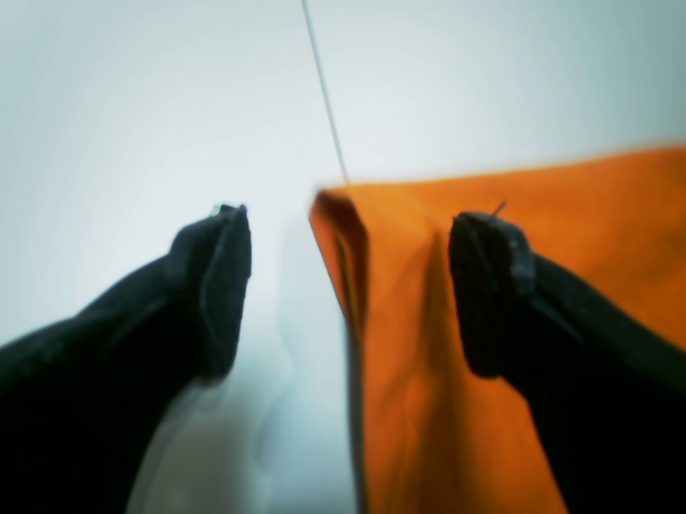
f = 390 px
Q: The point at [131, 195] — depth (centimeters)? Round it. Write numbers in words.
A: twelve centimetres
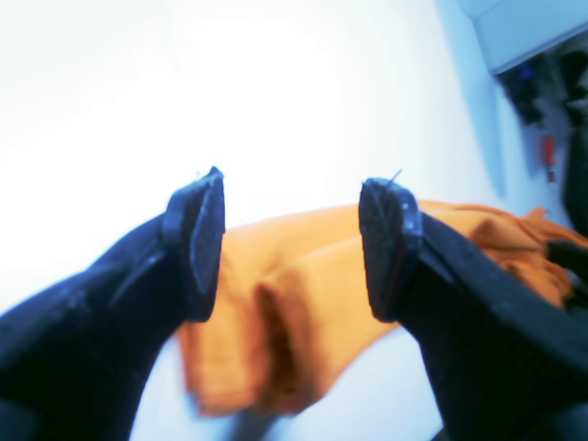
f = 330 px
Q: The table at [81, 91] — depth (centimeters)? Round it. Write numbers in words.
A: sixteen centimetres
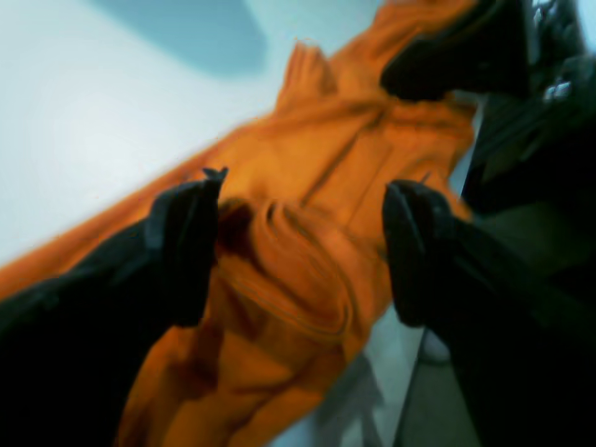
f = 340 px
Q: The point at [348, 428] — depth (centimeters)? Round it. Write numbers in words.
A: seventeen centimetres
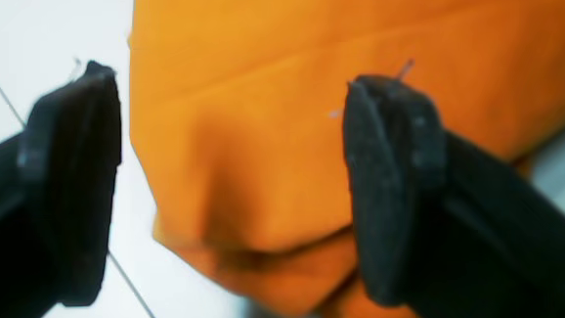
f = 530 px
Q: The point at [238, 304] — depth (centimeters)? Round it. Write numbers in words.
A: twenty-two centimetres
